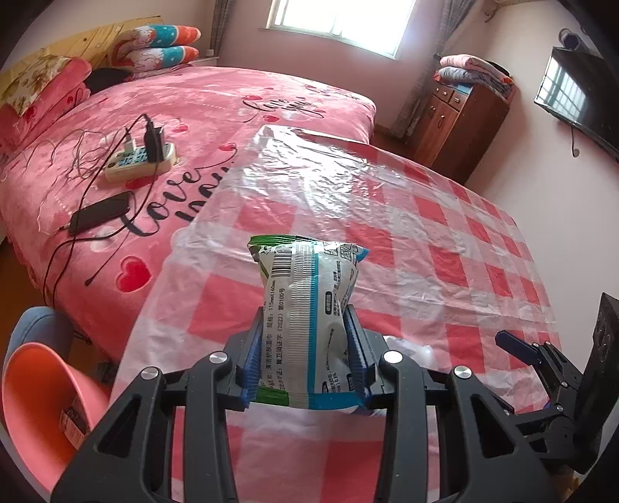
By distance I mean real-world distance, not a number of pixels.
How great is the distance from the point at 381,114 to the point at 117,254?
2635mm

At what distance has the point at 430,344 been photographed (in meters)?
0.18

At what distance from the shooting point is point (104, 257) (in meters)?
0.25

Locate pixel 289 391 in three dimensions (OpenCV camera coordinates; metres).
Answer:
(-0.008, 0.063, 0.094)

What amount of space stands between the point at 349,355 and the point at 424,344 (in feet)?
0.44

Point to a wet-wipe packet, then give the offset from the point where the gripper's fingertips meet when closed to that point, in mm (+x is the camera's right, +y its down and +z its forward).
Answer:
(305, 321), offset (0, -6, -33)

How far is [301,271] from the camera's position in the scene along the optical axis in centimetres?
10.9

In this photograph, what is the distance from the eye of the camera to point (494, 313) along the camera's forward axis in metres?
0.22

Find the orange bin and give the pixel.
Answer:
[43,402]

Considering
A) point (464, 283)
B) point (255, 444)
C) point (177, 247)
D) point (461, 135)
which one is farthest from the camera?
point (461, 135)

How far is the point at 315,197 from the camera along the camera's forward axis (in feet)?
0.92

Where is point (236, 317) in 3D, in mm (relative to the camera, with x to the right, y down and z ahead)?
(-52, 49, 168)

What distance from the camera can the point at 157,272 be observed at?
0.26 m

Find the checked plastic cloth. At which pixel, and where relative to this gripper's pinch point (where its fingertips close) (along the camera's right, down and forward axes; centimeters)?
[406,240], offset (12.1, -4.9, 13.7)

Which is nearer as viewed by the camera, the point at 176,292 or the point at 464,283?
the point at 176,292

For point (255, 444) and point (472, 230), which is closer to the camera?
point (255, 444)

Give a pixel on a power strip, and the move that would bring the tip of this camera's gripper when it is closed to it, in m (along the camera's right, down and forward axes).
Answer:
(139, 163), offset (-0.350, -0.222, 0.251)

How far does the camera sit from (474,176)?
126.4 cm

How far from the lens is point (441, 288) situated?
23.1 centimetres

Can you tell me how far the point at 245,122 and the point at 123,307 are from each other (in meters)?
0.59

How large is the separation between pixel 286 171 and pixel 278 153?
0.167ft
